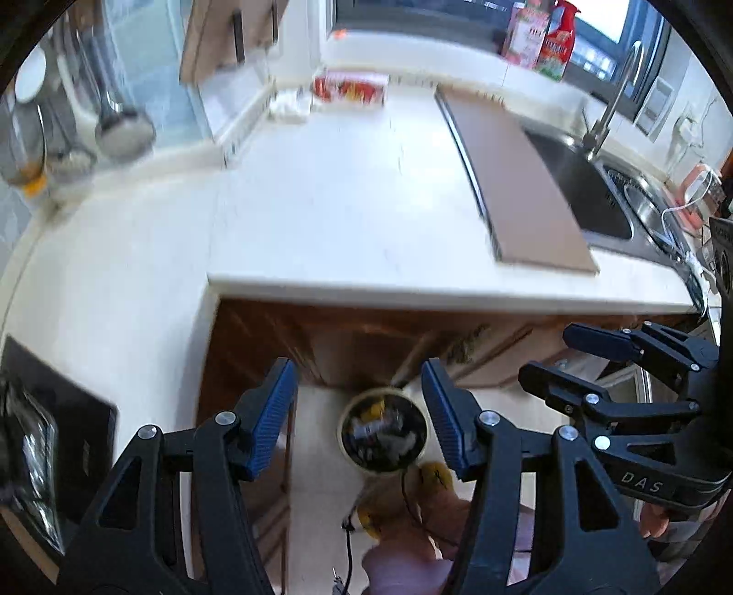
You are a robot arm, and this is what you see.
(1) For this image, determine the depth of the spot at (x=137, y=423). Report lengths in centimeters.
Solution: 20.3 centimeters or so.
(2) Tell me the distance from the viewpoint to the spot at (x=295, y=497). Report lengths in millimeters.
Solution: I'd estimate 837 millimeters.
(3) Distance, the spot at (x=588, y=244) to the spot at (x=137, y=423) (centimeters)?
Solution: Straight line: 64.2 centimeters.
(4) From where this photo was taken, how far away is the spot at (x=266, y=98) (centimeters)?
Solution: That's 45.1 centimeters.
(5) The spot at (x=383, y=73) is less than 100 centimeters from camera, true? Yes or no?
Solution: yes
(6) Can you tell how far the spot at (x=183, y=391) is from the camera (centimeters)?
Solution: About 23.0 centimeters from the camera.
